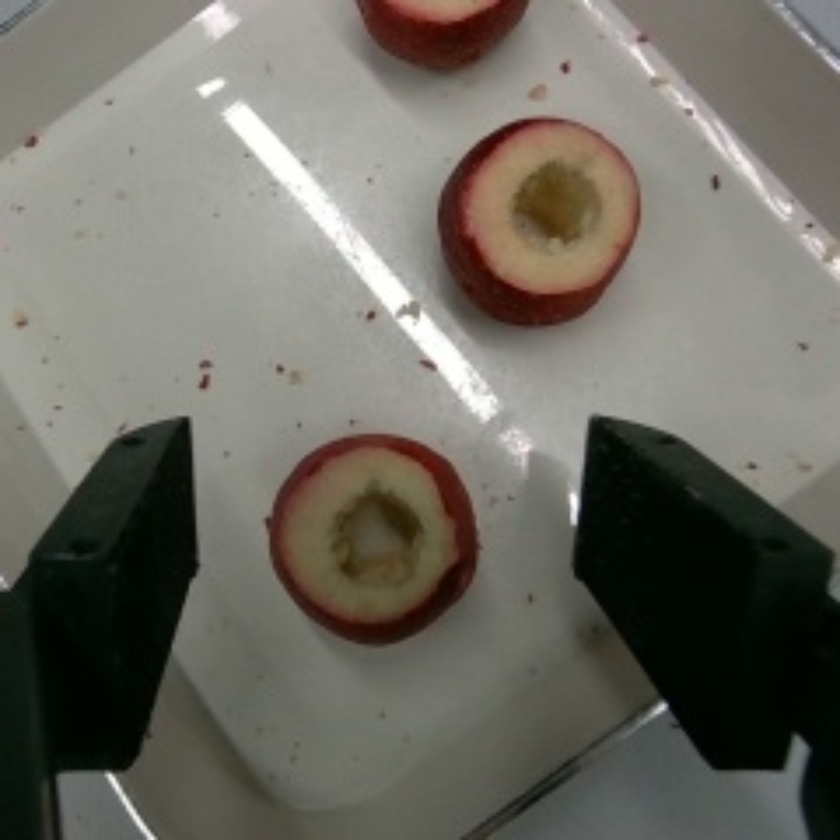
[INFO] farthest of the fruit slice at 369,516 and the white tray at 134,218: The white tray
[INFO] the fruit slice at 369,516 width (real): 2.8 cm
